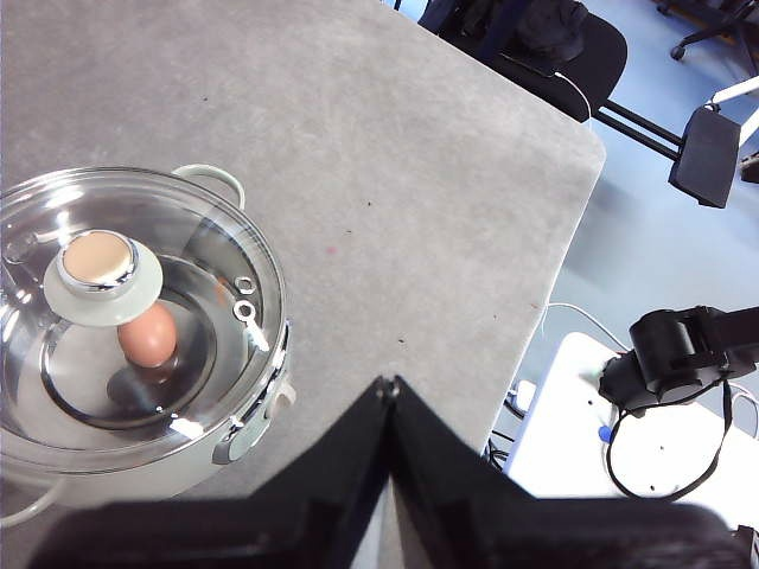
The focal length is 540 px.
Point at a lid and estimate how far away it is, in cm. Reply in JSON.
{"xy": [103, 243], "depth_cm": 34.7}
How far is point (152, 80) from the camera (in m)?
0.677
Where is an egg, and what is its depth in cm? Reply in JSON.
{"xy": [148, 337], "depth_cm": 44.4}
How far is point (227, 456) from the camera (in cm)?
40.6
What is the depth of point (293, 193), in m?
0.648
